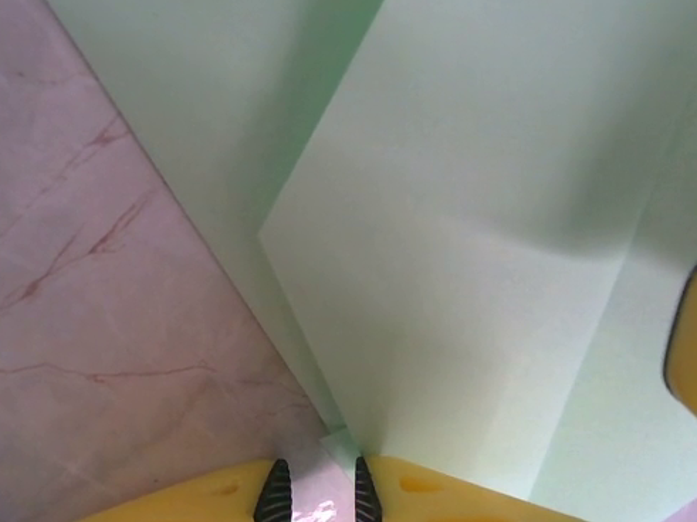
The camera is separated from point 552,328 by 11.7 cm.
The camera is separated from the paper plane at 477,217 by 9.3 cm.
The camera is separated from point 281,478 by 8.5 cm.
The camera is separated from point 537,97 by 9.1 cm.
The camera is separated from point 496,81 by 8.5 cm.
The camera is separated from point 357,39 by 7.0 cm.
